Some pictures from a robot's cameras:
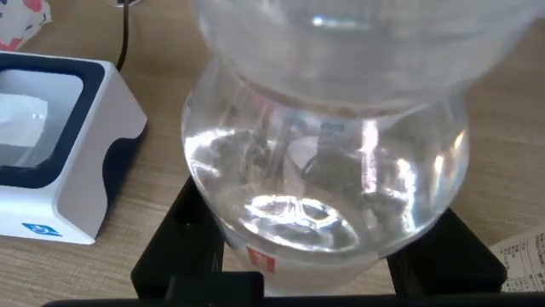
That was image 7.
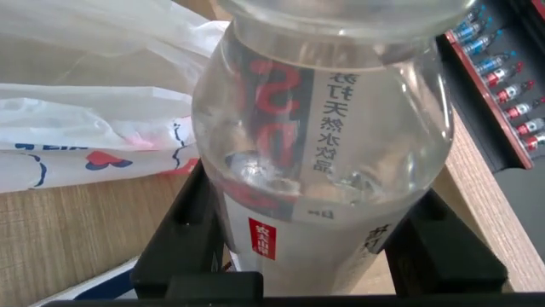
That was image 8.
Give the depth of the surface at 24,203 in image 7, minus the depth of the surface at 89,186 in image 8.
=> -0.064 meters.
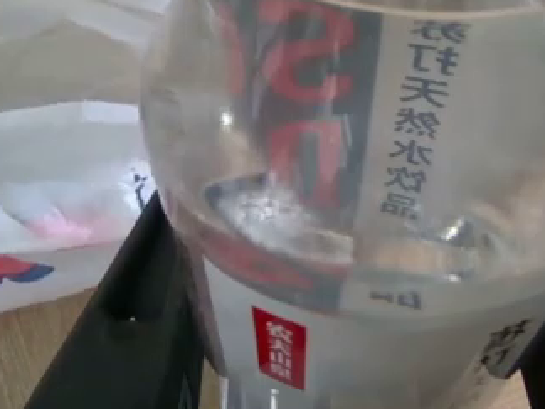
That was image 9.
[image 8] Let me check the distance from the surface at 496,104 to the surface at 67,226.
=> 1.093 meters.
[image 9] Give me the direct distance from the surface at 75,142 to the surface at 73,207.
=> 0.024 meters.
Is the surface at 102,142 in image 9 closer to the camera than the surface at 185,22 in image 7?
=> Yes.
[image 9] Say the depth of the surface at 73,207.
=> 0.180 meters.
